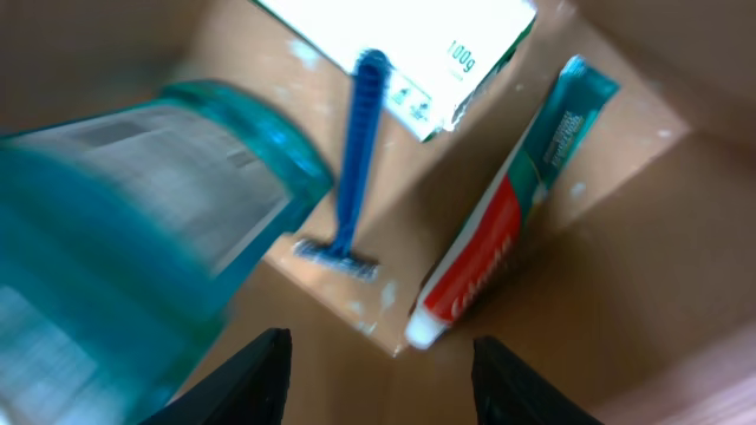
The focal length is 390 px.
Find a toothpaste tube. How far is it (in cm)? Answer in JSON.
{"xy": [584, 89], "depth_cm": 14.4}
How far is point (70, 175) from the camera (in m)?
0.083
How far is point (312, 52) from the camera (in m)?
0.162
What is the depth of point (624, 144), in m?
0.158
